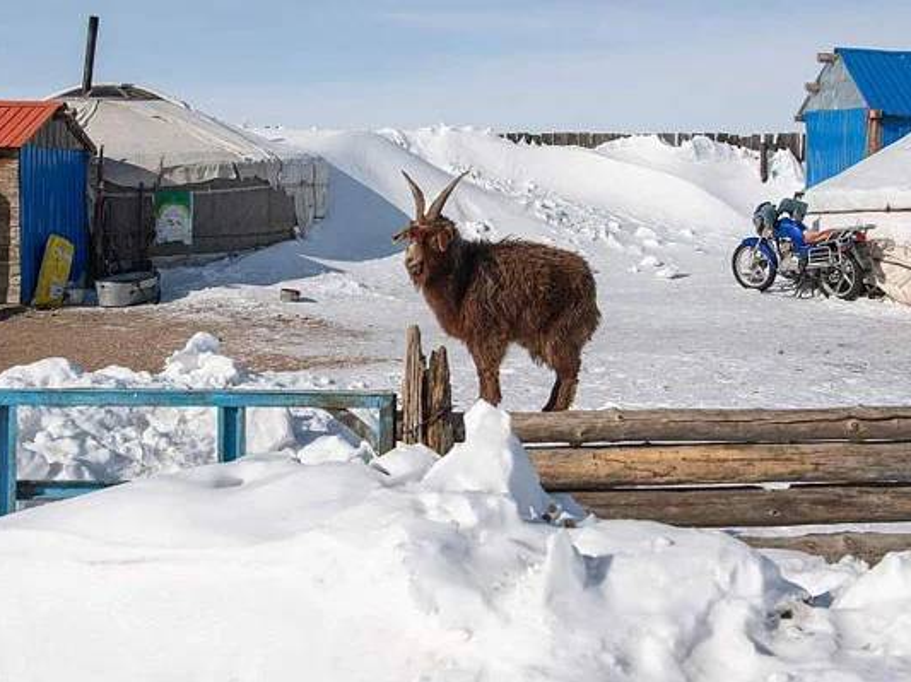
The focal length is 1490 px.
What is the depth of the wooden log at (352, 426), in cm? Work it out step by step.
Edges: (327, 409), (375, 445)
Physical size ~ 23.0 cm
Size in the image = sqrt((375 - 327)**2 + (445 - 409)**2) = 60 px
Distance = focal length * physical size / size in the image = 1490 * 23.0 / 60 = 571.2 cm
